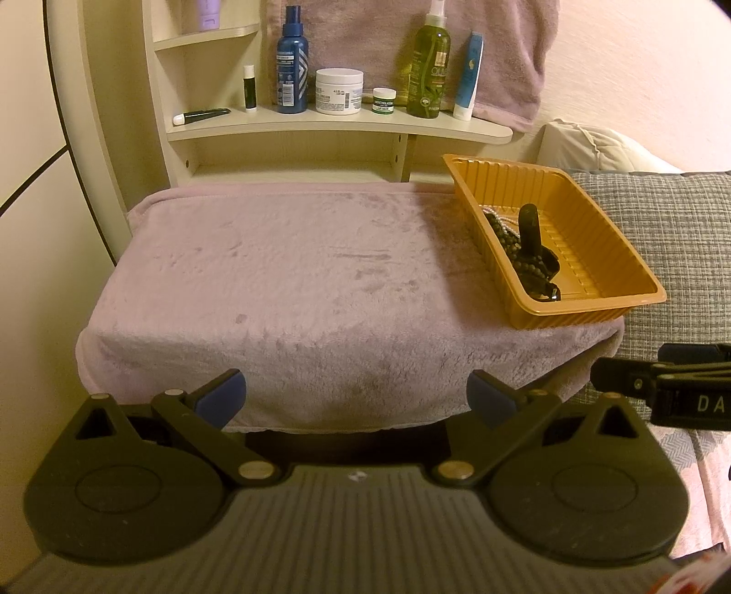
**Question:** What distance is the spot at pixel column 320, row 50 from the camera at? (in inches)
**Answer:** It's about 14.5 inches away.

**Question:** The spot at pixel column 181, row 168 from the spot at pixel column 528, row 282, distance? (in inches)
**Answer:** Close to 18.0 inches.

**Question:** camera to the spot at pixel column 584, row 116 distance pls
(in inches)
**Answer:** 19.0 inches from the camera.

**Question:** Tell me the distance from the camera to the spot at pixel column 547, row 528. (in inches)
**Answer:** 1.5 inches from the camera.

